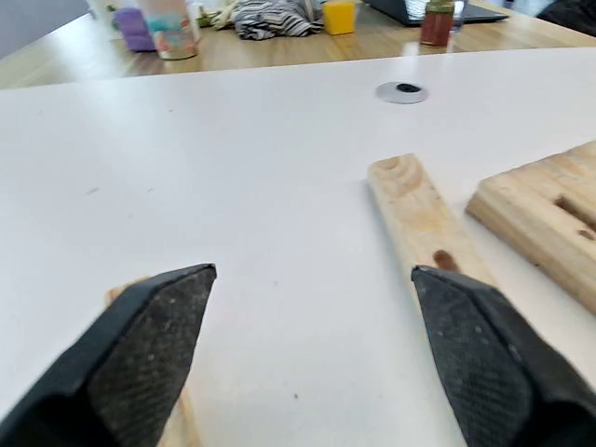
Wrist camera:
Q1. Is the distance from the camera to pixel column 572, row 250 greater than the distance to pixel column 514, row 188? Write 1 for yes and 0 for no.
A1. 0

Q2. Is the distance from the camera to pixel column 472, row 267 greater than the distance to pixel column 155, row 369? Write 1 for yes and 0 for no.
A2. 1

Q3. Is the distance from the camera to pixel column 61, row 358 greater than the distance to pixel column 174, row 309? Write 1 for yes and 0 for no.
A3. 0

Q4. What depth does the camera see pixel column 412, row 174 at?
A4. 7.7 in.

